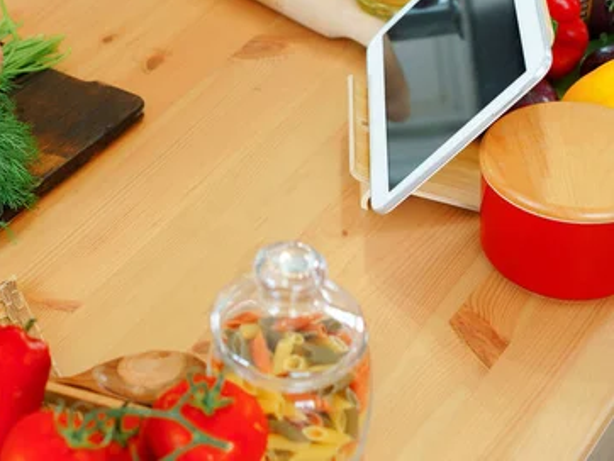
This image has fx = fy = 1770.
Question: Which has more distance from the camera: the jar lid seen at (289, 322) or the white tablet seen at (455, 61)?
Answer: The white tablet

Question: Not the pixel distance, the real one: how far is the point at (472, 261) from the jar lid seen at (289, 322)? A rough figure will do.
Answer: 0.3 metres

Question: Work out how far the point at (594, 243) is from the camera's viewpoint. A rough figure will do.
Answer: 1.3 metres

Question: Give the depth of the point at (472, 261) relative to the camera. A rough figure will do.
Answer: 1.4 metres

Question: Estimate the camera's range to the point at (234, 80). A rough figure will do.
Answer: 1.6 metres

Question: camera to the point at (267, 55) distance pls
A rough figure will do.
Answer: 1.6 metres

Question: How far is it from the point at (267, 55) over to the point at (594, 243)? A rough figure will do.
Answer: 0.4 metres

